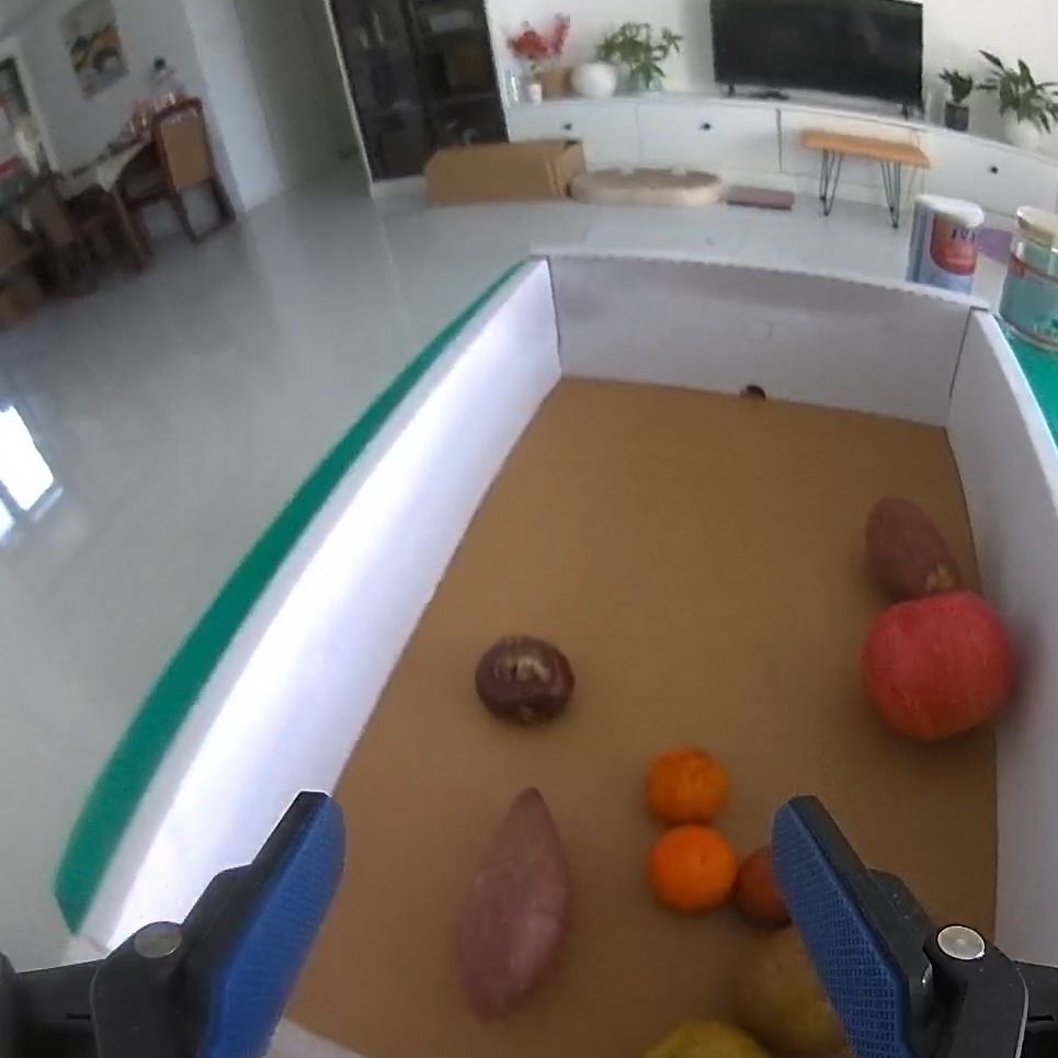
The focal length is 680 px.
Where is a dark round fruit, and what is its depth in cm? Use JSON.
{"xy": [524, 678], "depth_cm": 27.4}
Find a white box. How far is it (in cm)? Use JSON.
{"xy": [453, 513], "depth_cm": 34.2}
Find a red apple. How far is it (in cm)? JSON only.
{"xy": [935, 663], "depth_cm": 22.0}
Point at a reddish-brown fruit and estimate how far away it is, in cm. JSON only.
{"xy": [757, 886], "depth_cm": 21.4}
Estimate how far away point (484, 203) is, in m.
2.512
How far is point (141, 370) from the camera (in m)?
2.069
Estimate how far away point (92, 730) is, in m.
1.088
